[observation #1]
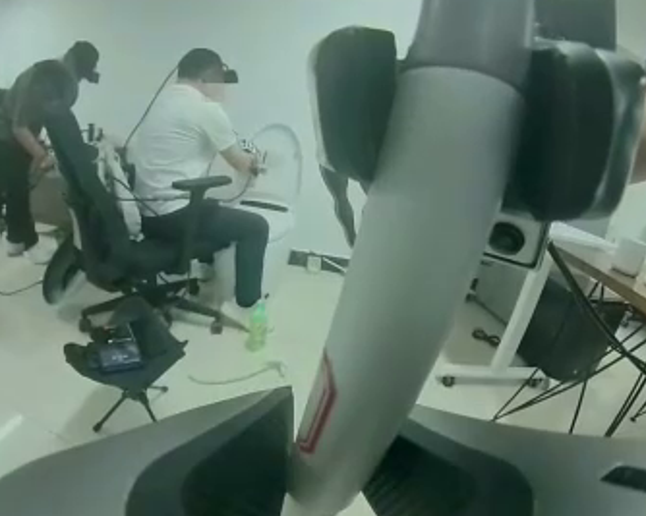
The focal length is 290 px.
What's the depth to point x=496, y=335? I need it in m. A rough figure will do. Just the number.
1.6
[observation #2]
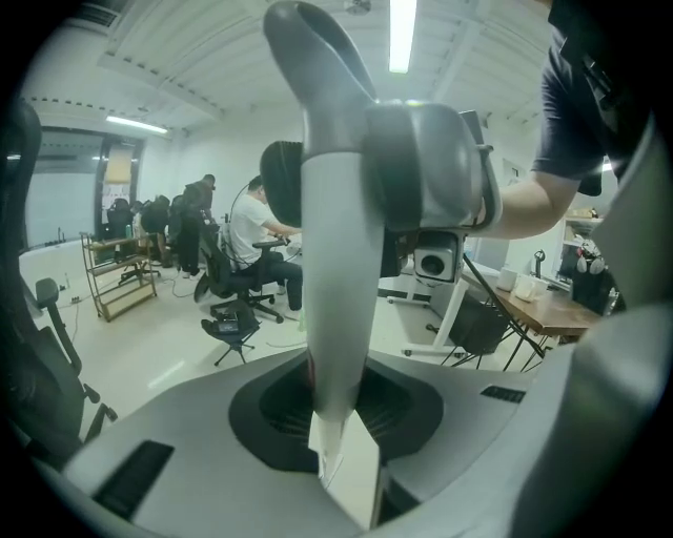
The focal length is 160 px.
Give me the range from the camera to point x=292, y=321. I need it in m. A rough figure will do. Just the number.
1.4
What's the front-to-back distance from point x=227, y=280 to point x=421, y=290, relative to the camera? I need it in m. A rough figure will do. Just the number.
1.0
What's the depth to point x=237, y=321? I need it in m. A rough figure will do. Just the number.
0.8
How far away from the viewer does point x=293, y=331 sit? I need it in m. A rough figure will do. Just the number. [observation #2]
1.3
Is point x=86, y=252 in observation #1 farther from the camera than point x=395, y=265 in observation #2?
Yep
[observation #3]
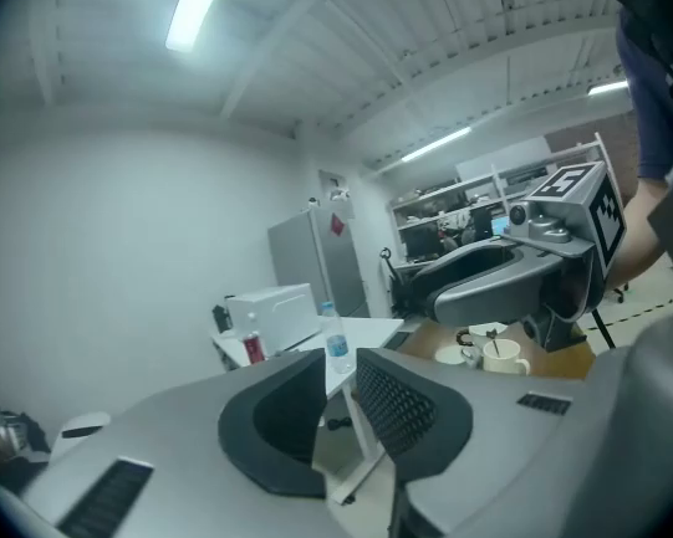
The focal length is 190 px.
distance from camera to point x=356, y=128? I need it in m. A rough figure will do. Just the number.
2.2
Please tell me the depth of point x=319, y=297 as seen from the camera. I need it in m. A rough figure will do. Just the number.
1.4
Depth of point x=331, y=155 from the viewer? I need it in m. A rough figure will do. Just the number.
2.3
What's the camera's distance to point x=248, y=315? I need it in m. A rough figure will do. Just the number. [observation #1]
1.4
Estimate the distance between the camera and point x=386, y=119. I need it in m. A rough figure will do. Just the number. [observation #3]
2.2
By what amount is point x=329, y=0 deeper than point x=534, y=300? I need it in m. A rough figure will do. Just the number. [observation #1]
0.5
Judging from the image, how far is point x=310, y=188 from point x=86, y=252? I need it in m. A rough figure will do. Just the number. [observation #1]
1.5
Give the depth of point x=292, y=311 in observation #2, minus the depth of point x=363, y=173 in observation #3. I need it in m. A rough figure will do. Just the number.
-1.7
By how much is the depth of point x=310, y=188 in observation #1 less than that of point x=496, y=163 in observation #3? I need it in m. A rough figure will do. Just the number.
0.5
